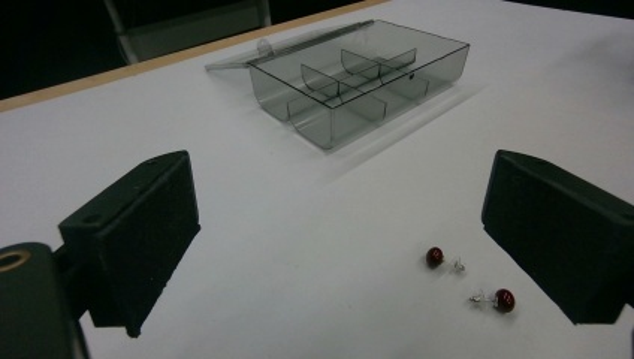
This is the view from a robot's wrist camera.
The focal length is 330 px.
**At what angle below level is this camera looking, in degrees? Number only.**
41

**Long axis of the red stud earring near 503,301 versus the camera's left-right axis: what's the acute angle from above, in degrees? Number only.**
32

